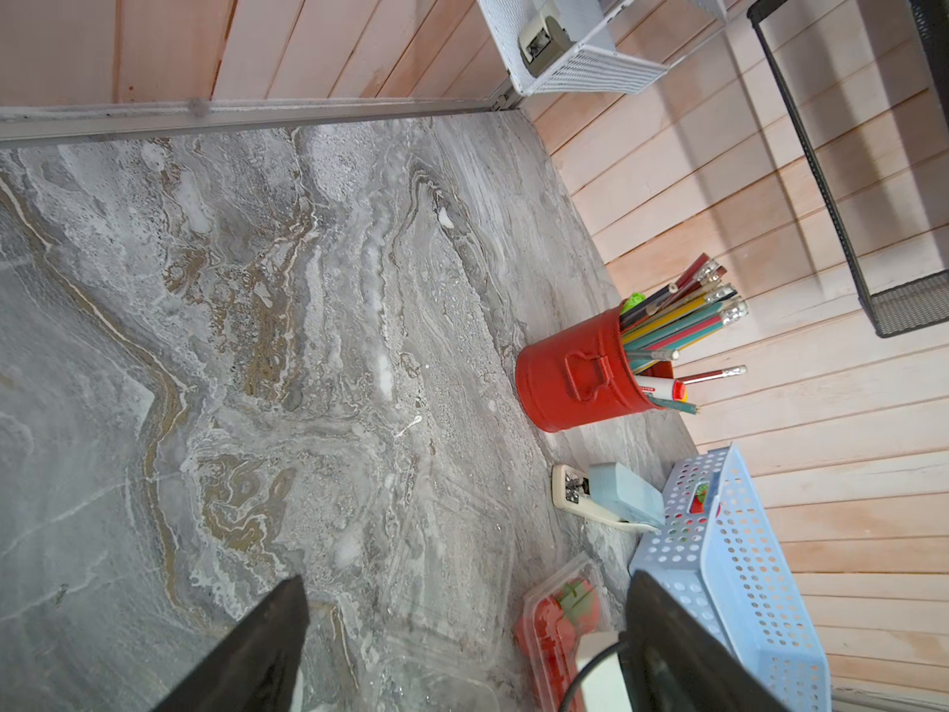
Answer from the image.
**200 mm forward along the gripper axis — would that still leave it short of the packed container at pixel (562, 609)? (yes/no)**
no

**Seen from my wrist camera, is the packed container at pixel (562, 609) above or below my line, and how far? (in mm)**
206 mm down

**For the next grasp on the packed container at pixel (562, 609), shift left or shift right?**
right

